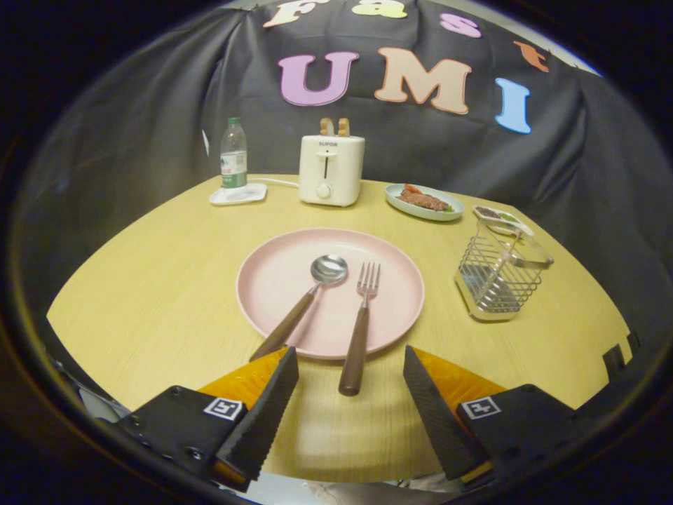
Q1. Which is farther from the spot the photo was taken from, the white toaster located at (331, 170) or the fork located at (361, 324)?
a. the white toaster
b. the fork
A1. a

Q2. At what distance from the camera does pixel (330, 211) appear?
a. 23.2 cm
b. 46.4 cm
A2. b

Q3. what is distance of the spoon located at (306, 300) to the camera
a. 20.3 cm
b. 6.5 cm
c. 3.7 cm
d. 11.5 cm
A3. a

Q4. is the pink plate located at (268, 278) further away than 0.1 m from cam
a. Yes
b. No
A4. a

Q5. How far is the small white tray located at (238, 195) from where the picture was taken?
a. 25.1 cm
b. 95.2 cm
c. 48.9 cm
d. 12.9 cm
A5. c

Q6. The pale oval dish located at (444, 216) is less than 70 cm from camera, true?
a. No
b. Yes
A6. b

